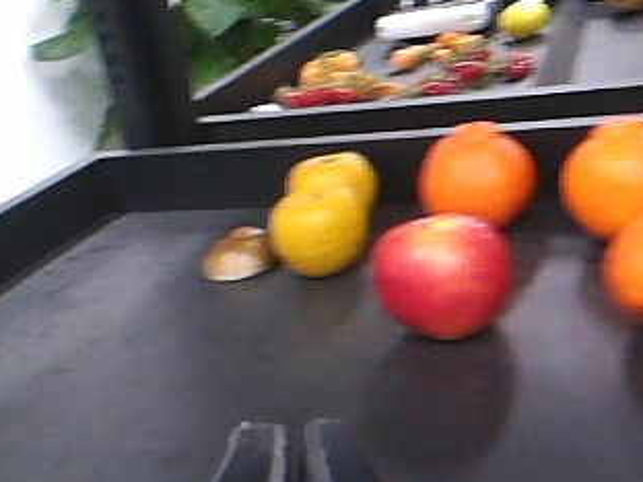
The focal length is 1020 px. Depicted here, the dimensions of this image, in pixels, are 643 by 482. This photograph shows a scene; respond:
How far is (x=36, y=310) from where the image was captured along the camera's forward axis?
948 mm

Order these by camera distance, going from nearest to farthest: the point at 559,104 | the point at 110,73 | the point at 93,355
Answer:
1. the point at 93,355
2. the point at 559,104
3. the point at 110,73

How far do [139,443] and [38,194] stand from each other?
1.516 ft

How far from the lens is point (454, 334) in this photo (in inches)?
28.20

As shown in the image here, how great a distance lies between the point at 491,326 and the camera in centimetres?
74.4

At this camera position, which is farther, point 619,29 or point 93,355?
point 619,29

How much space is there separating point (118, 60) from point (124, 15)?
0.167 ft

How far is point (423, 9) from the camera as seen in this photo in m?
1.613

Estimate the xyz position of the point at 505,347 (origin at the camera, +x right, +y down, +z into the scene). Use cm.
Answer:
(12.7, 7.4, 71.5)

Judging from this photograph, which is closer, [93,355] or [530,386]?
[530,386]

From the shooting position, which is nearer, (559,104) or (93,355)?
(93,355)

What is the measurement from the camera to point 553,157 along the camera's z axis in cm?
92.6

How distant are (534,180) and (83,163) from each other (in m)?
0.512

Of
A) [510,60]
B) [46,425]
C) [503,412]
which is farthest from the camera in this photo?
[510,60]

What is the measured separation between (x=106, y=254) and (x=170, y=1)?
1.001 ft

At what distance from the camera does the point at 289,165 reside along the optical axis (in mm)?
1054

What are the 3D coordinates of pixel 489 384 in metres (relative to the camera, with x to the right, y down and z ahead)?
(0.109, 0.094, 0.673)

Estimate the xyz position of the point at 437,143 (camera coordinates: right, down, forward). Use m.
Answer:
(0.110, -0.093, 0.974)

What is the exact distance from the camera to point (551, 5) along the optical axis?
5.467ft

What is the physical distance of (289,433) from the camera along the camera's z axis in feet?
2.146

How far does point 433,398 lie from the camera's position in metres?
0.670

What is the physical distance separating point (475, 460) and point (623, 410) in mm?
96

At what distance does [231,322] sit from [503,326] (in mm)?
227
